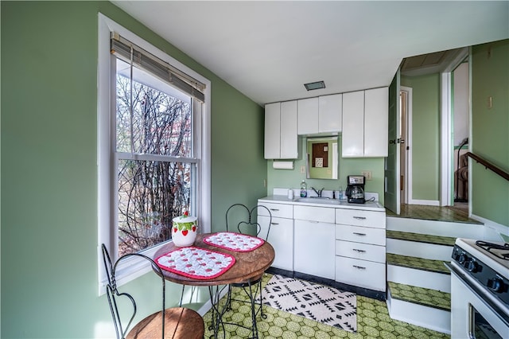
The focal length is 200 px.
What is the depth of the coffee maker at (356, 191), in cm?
261.5
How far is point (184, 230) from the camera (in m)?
1.443
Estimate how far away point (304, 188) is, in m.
3.063
